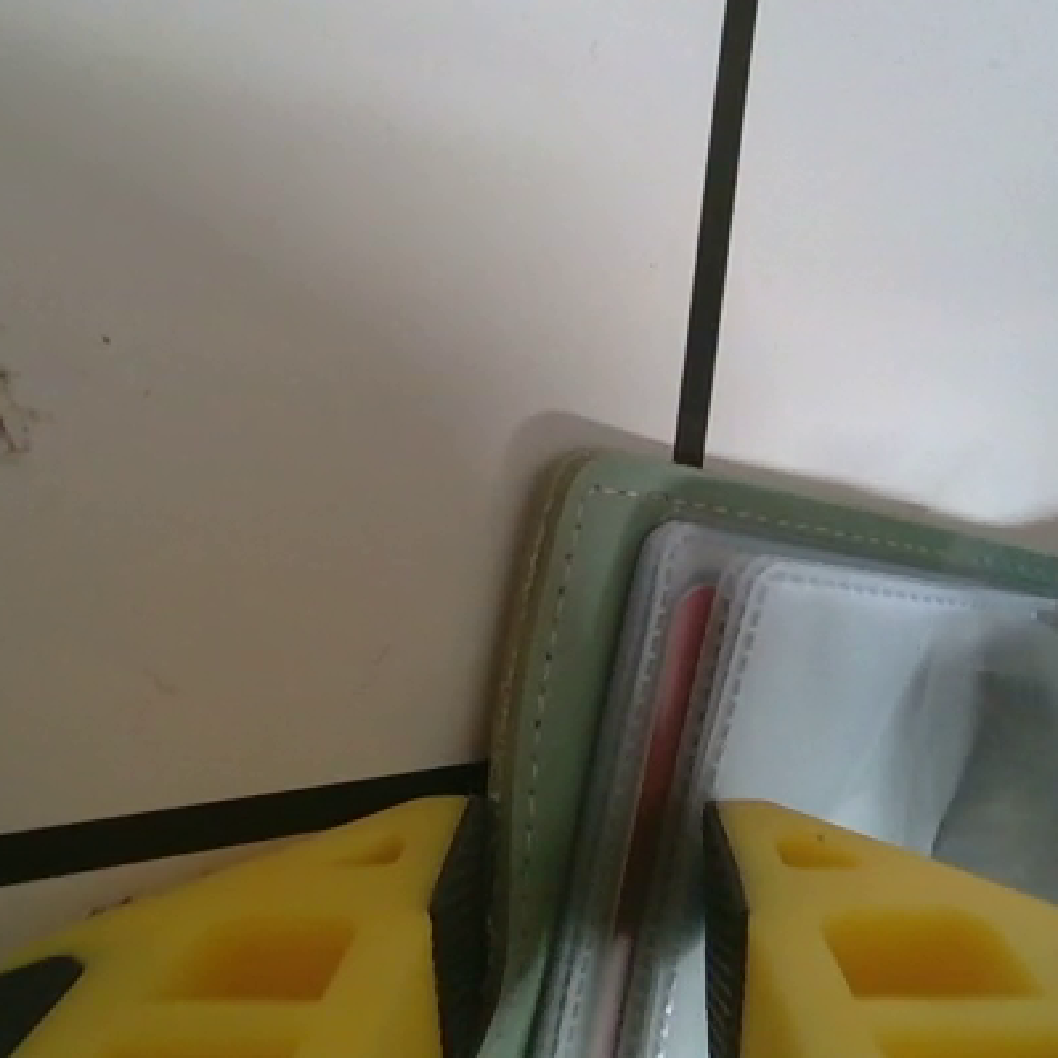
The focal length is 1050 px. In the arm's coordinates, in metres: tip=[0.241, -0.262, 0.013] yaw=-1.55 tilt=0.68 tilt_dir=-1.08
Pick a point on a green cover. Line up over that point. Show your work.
Green cover: pixel (576, 592)
Where the gripper would land: (588, 844)
Gap right in the image ≈ 0.001 m
Gap up in the image ≈ 0.022 m
Image right, in the arm's axes = (cos(yaw), sin(yaw)) = (cos(-1.55), sin(-1.55)) = (0.021, -1.000)
Image up, in the arm's axes = (-sin(yaw), cos(yaw)) = (1.000, 0.021)
Move = gap right × image right + gap up × image up = 0.001 × (0.021, -1.000) + 0.022 × (1.000, 0.021) = (0.022, -0.001) m
New position = tip + move = (0.241, -0.262) + (0.022, -0.001) = (0.263, -0.263) m
Length of the move = √(0.022² + (-0.001)²) = 0.022 m
Lined up before the move (within 0.02 m)? 0.022 ≥ 0.02, so no
